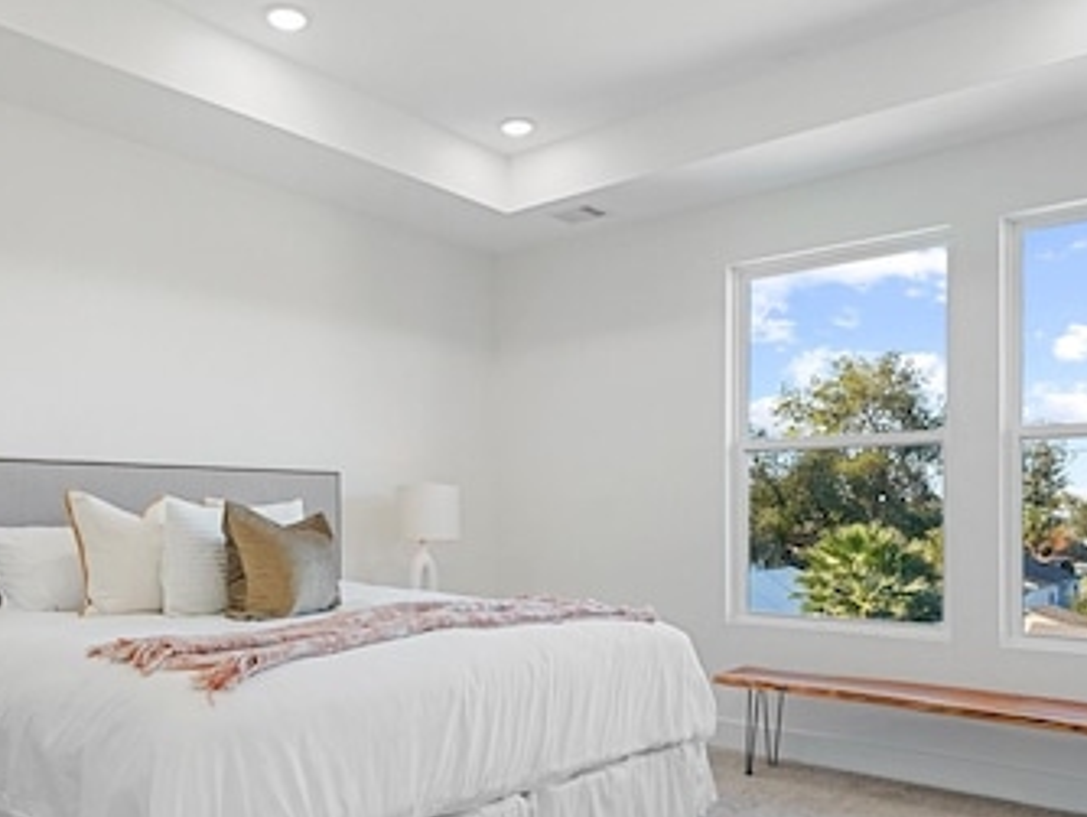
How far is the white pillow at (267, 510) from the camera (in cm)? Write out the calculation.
Endpoints: (204, 506), (304, 506)
Real size ≈ 41.2 cm
Size in the image = 304 - 204 = 100 px
Focal length ≈ 1010 px
Depth = focal length · real size / size in the image = 1010 · 41.2 / 100 = 416.1 cm
